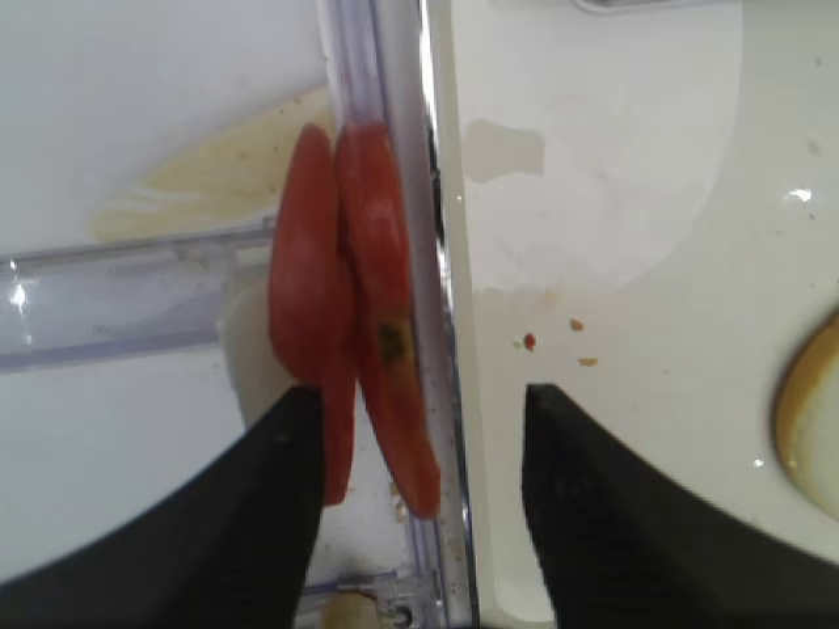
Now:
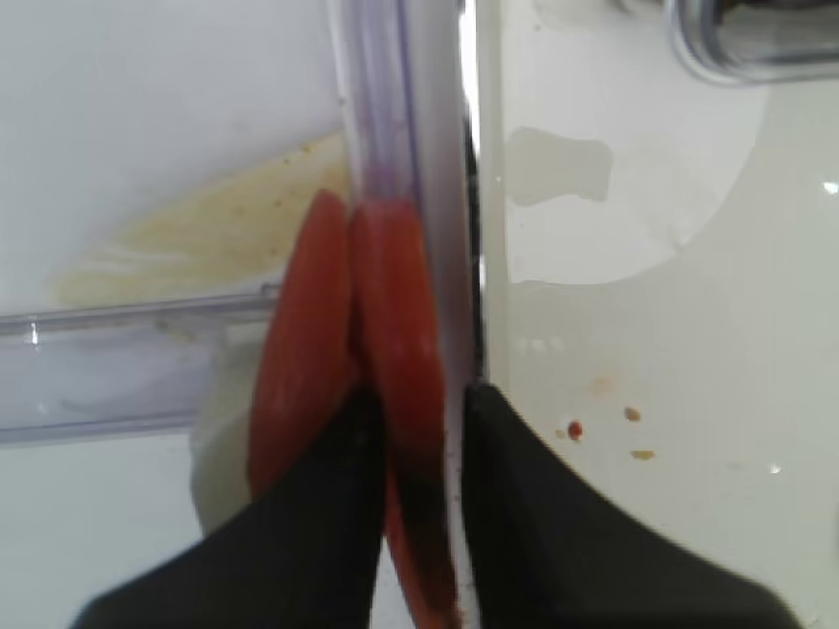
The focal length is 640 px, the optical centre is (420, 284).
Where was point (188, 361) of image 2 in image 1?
[202, 286]
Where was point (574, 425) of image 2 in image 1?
[529, 336]
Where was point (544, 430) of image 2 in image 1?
[503, 343]
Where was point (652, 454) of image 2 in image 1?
[595, 361]
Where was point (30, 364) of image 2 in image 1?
[70, 292]
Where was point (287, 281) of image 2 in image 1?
[286, 189]
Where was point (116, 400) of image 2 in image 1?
[142, 323]
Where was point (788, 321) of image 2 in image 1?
[700, 239]
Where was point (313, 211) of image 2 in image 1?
[305, 140]
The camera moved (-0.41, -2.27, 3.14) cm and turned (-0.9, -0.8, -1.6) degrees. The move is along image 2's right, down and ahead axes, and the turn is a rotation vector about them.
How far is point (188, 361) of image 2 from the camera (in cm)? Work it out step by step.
In image 1: (202, 286)
Lens distortion: small
Without the rotation = (202, 286) rotated by (0.9, 0.8, 1.6) degrees = (212, 270)
Parallax in y = 270 - 361 = -91 px
Pixels from centre = 270 - 284 = -14 px
Depth = (focal length × move down - pixels from centre × move ahead) / parallax = (640 × (-2.27) - (-14) × 3.14) / (-91) = (-1452.8 - (-43.96)) / (-91) = -1408.84 / (-91) = 15.5 cm
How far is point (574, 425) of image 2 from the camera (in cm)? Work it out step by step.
In image 1: (529, 336)
Lens distortion: small
Without the rotation = (529, 336) rotated by (0.9, 0.8, 1.6) degrees = (537, 329)
Parallax in y = 329 - 425 = -96 px
Pixels from centre = 329 - 284 = 45 px
Depth = (focal length × move down - pixels from centre × move ahead) / parallax = (640 × (-2.27) - 45 × 3.14) / (-96) = (-1452.8 - 141.3) / (-96) = -1594.1 / (-96) = 16.6 cm
